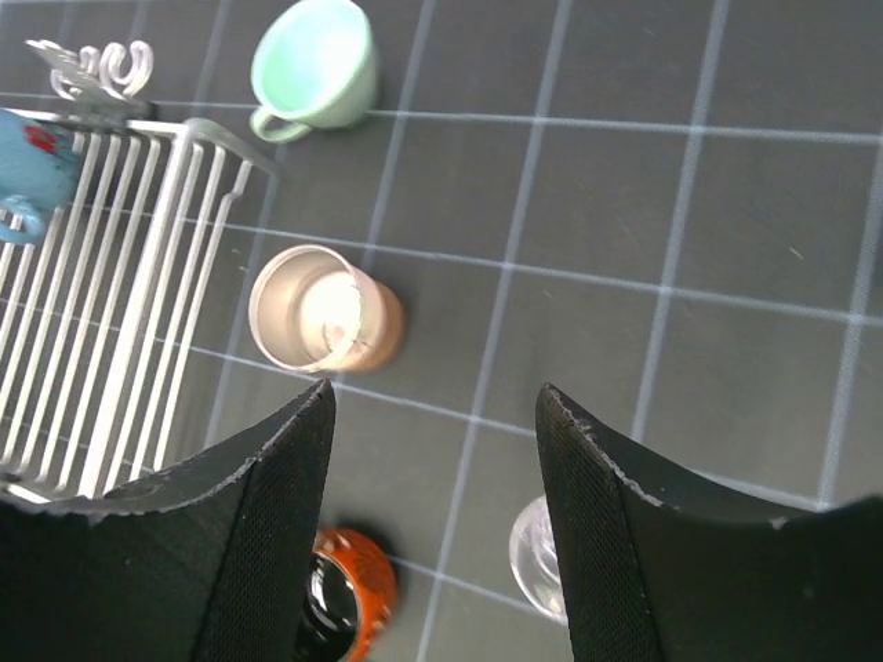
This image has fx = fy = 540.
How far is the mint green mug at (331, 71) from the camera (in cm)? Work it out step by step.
Real size ≈ 9.4 cm
Opposite edges: (251, 71), (378, 71)
Size in pixels = 378 − 251 = 127 px
Distance = focal length × real size ÷ size in pixels = 540 × 9.4 ÷ 127 = 40.0 cm
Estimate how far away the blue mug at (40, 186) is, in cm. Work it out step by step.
Real size ≈ 10.3 cm
Opposite edges: (40, 122), (40, 240)
Size in pixels = 240 − 122 = 118 px
Distance = focal length × real size ÷ size in pixels = 540 × 10.3 ÷ 118 = 47.1 cm
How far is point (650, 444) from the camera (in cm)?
33.5
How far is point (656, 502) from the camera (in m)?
0.071
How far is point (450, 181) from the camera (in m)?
0.401
